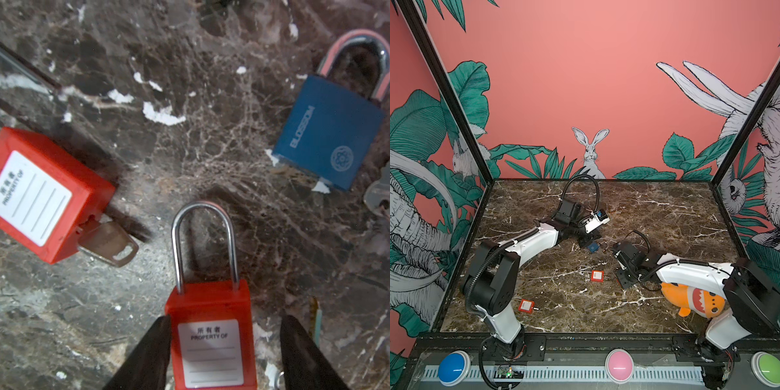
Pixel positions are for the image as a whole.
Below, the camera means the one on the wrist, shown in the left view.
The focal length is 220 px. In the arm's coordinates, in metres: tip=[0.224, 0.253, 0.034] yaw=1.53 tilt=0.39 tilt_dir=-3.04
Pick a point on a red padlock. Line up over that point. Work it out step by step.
Red padlock: at (211, 348)
Spot straight below the gripper: (221, 321)
Offset right in the image ~ -0.005 m
Offset up in the image ~ -0.012 m
Image right, in the arm's axes = (cos(yaw), sin(yaw)) = (cos(1.53), sin(1.53)) = (0.041, 0.999)
Image up, in the arm's axes = (-sin(yaw), cos(yaw)) = (-0.999, 0.041)
Move = offset right * image right + offset up * image up = -0.005 * (0.041, 0.999) + (-0.012) * (-0.999, 0.041) = (0.012, -0.005) m
Goal = tip + move = (0.224, 0.253) + (0.012, -0.005) = (0.236, 0.248) m
Length of the move = sqrt(0.012**2 + (-0.005)**2) = 0.013 m
Lined up before moving (within 0.02 m)? 0.013 < 0.02, so yes
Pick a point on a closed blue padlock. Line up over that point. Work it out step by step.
Closed blue padlock: at (330, 135)
Spot straight below the gripper: (221, 321)
Offset right in the image ~ 0.046 m
Offset up in the image ~ 0.076 m
Image right, in the arm's axes = (cos(yaw), sin(yaw)) = (cos(1.53), sin(1.53)) = (0.041, 0.999)
Image up, in the arm's axes = (-sin(yaw), cos(yaw)) = (-0.999, 0.041)
Move = offset right * image right + offset up * image up = 0.046 * (0.041, 0.999) + 0.076 * (-0.999, 0.041) = (-0.074, 0.049) m
Goal = tip + move = (0.224, 0.253) + (-0.074, 0.049) = (0.150, 0.302) m
Length of the move = sqrt((-0.074)**2 + 0.049**2) = 0.089 m
Lined up before moving (within 0.02 m)? 0.089 >= 0.02, so no
